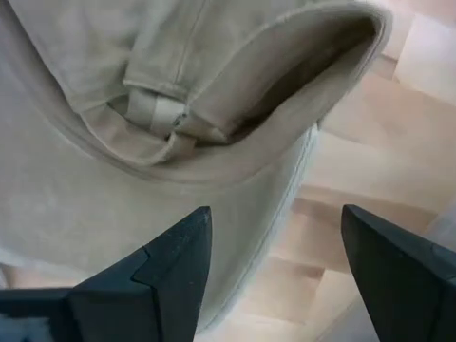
the tan hat at pixel (142, 105) distance from viewpoint ... 17.6 cm
L/R of the tan hat at pixel (142, 105) w.r.t. gripper ... Left
Cam view up-or-down from the tool axis for the tan hat at pixel (142, 105) ... Up
